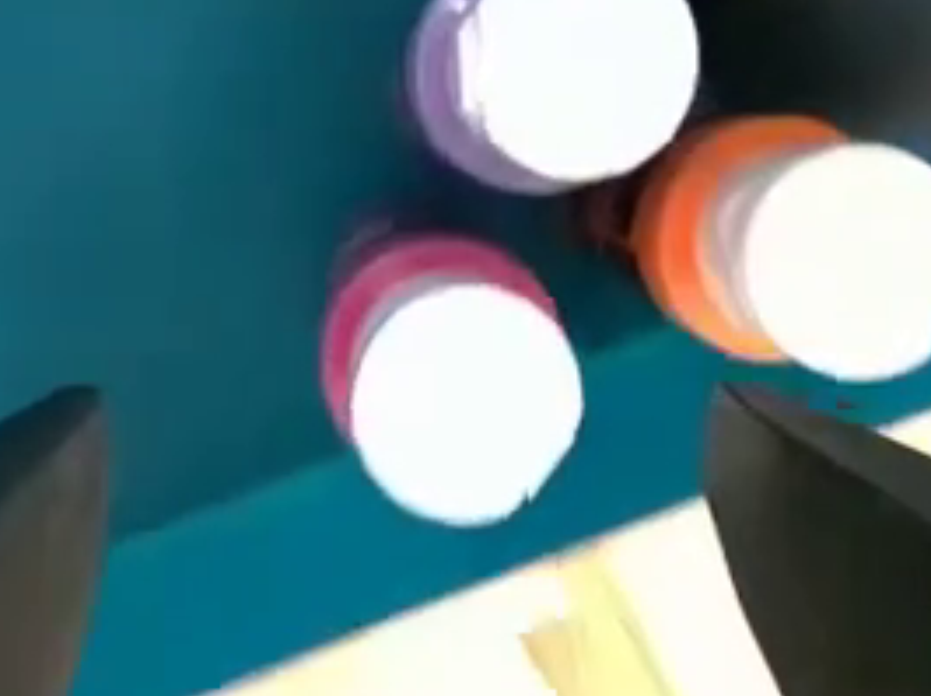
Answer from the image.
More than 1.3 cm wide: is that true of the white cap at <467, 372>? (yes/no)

yes

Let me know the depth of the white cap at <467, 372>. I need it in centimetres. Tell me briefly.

The white cap at <467, 372> lies at roughly 13.3 cm from the camera.

